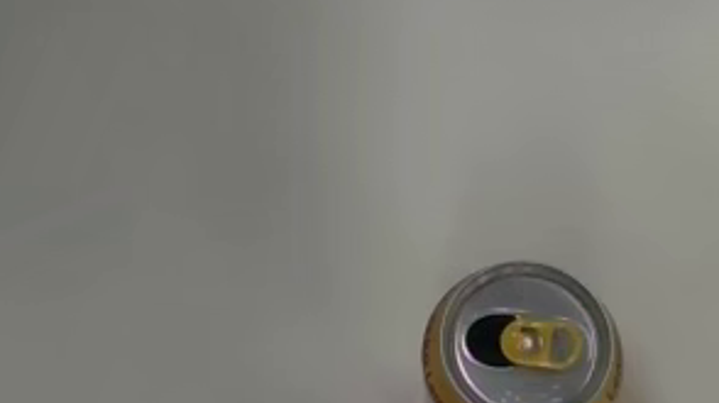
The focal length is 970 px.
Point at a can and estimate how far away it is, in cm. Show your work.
Pixel: (514, 377)
Endpoints: (426, 382), (619, 382)
Size in pixels = 619 - 426 = 193 px
True size ≈ 6.1 cm
Depth = focal length × true size / size in pixels = 970 × 6.1 / 193 = 30.7 cm
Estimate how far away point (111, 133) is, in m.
0.477
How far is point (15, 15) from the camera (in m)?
0.511
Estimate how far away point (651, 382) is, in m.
0.420
